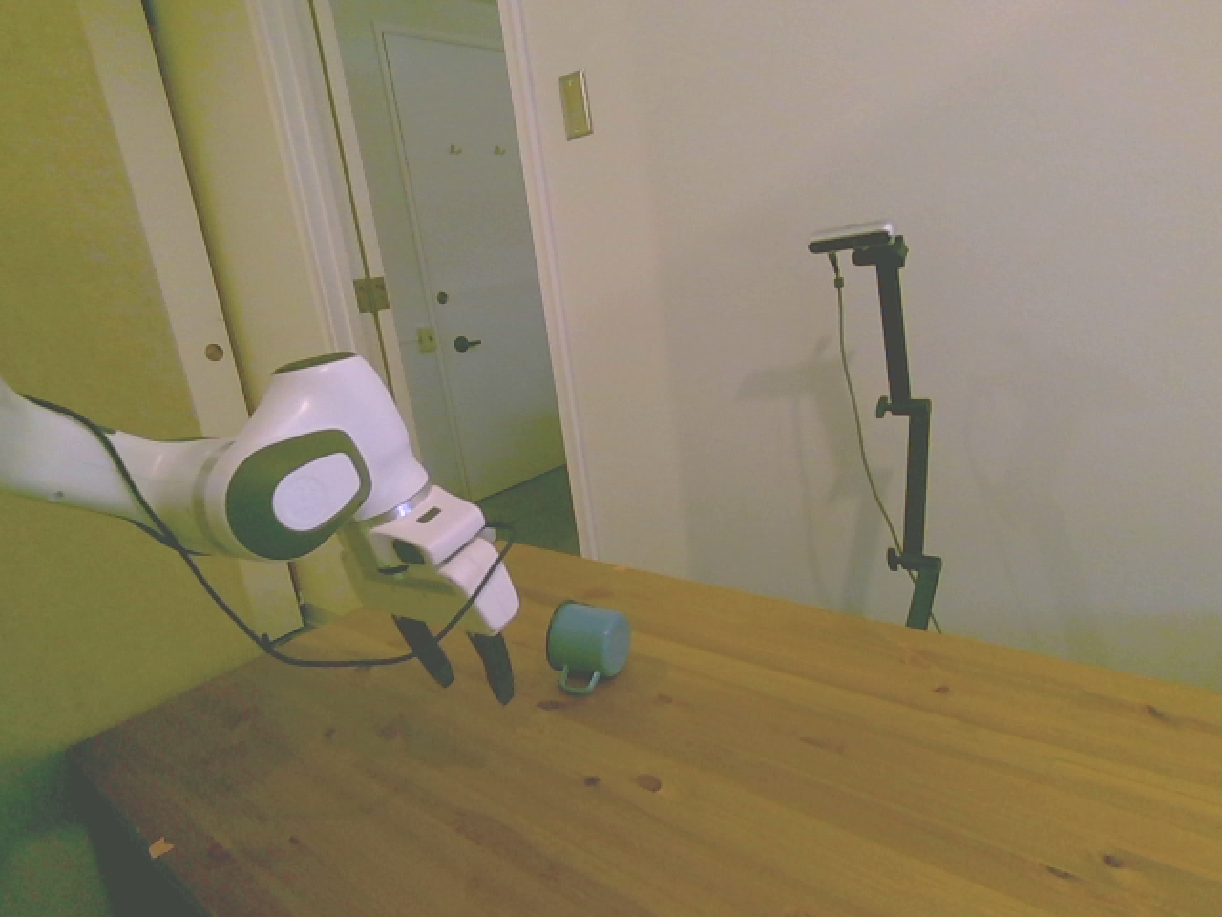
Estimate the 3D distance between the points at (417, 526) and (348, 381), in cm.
12.8
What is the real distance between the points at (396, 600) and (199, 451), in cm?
21.8
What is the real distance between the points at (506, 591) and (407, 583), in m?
0.103
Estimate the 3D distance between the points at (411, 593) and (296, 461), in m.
0.191
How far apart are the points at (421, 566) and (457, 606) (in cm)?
4.9
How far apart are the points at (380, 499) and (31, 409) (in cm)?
23.6
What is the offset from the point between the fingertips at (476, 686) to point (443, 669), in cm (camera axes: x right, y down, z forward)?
-3.6, -1.1, 2.0
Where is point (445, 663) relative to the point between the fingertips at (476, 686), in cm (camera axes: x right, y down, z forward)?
-3.5, -1.6, 2.2
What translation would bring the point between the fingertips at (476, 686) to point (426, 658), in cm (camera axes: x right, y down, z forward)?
-5.0, -2.6, 0.6
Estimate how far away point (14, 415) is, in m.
0.452
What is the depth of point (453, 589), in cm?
63.5
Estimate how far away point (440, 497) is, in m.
0.648
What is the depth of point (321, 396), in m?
0.575
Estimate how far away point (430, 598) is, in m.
0.660
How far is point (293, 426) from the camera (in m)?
0.556
